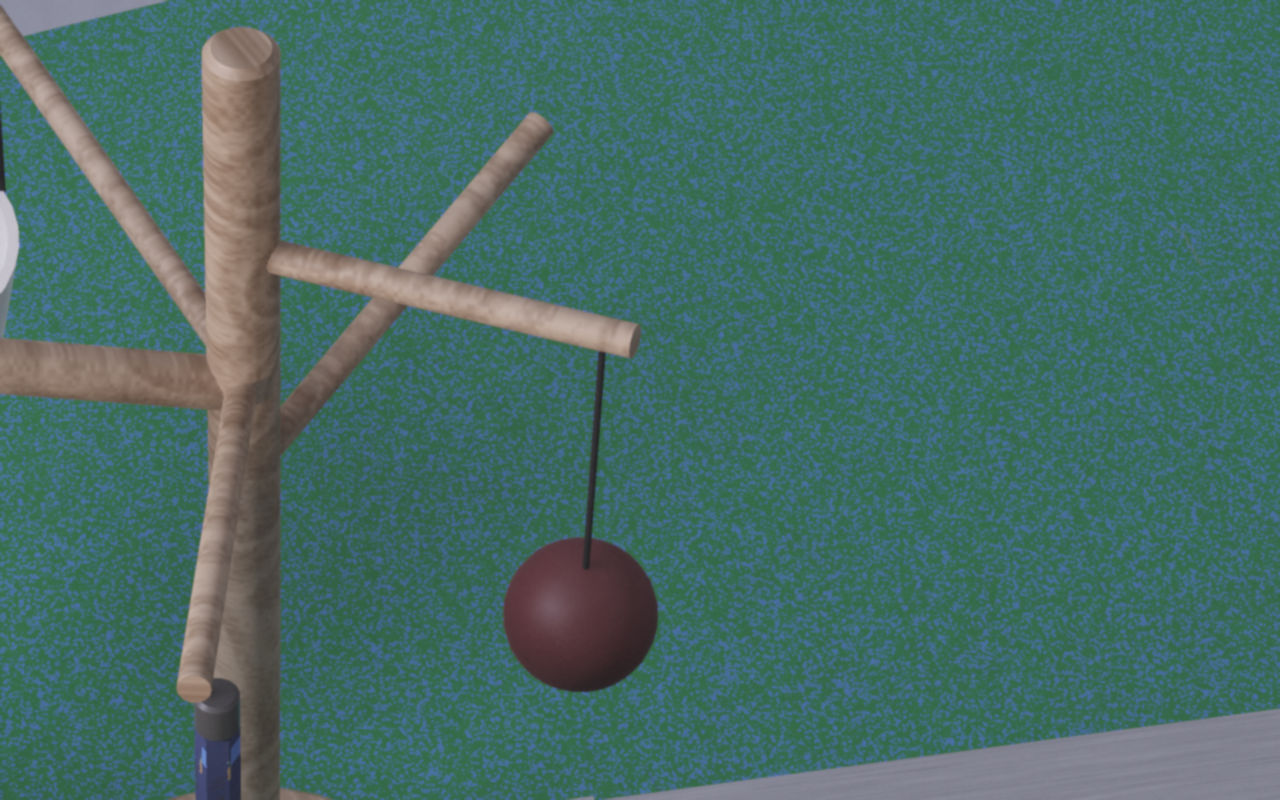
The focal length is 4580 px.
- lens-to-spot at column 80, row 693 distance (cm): 141.4
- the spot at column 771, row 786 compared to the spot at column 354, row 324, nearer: spot at column 771, row 786
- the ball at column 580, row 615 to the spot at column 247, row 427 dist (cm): 9.7
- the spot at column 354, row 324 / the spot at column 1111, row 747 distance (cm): 51.0
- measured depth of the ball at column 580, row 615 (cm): 115.4
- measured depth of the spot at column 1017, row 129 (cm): 161.1
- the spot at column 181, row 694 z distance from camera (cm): 105.3
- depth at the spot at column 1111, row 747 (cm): 71.1
